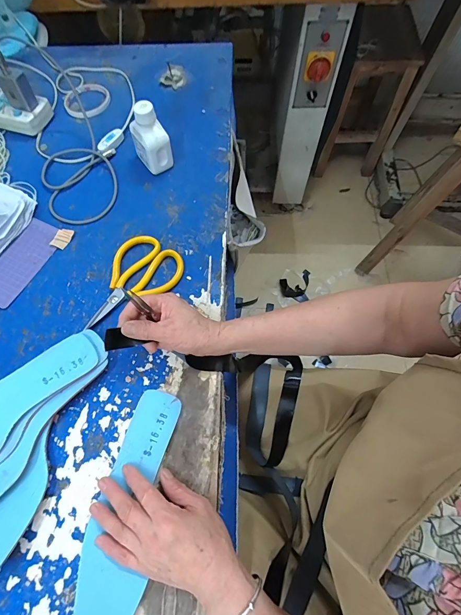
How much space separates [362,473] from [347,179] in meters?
1.448

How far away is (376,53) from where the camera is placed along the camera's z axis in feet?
3.576

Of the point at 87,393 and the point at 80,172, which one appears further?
the point at 80,172

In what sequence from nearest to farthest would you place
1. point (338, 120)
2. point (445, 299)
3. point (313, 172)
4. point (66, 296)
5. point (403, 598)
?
1. point (403, 598)
2. point (445, 299)
3. point (66, 296)
4. point (338, 120)
5. point (313, 172)

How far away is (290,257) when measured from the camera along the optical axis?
4.276 ft

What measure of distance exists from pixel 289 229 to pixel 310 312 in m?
1.033

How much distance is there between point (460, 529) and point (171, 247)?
0.440 metres

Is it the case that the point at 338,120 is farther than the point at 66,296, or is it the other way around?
the point at 338,120

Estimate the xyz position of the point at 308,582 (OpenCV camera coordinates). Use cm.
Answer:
(9.6, 34.0, 37.8)

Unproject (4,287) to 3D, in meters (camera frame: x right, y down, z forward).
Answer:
(-0.331, -0.028, 0.450)

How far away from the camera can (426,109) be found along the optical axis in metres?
1.373

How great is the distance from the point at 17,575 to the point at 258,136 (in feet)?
5.531

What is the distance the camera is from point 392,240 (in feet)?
3.558

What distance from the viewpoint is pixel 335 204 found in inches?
56.88

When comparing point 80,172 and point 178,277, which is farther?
point 80,172

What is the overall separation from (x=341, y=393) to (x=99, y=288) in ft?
1.336

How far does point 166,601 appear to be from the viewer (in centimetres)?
29.7

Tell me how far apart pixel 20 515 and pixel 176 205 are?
46.1cm

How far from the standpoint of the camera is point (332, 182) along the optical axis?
4.796 ft

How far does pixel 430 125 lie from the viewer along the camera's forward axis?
1.471 m

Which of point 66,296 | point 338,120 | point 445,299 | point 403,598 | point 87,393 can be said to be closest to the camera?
point 403,598

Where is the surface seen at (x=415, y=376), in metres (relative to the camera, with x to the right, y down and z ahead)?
(0.157, 0.060, 0.279)

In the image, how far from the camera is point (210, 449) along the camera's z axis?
364 mm
